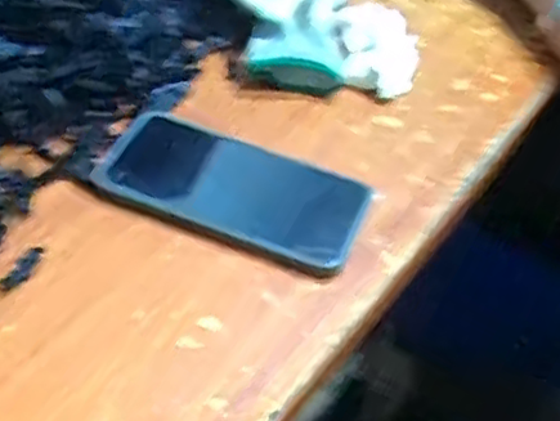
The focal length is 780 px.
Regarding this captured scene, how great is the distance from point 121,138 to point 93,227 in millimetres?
77

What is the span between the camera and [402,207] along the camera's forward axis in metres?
0.501

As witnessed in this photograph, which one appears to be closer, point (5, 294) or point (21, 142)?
point (5, 294)

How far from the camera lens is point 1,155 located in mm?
490

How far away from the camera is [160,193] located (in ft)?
1.562

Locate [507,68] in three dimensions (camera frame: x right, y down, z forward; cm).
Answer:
(17.7, -11.0, 61.1)

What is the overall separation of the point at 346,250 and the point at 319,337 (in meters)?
0.061

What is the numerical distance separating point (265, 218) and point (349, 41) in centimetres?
20.6

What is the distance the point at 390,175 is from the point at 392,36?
0.153 meters

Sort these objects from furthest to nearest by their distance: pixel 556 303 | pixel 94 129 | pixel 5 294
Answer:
pixel 556 303 → pixel 94 129 → pixel 5 294

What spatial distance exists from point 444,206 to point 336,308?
11.9 centimetres

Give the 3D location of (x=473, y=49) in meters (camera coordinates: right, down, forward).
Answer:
(0.154, -0.129, 0.626)

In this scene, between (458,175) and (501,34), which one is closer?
(458,175)

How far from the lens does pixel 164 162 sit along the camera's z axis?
1.611 ft

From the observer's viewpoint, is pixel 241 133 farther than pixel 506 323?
No

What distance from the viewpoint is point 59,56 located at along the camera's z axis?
52.8cm

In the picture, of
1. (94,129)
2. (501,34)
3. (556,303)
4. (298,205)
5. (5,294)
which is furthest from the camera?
(556,303)

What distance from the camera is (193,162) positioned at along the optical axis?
0.491 m

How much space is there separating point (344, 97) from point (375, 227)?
12.5 cm

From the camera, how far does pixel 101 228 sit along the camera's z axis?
0.461 m

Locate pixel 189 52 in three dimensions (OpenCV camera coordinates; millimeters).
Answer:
(-69, -120, 584)

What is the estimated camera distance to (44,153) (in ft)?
1.645

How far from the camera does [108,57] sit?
0.549 metres
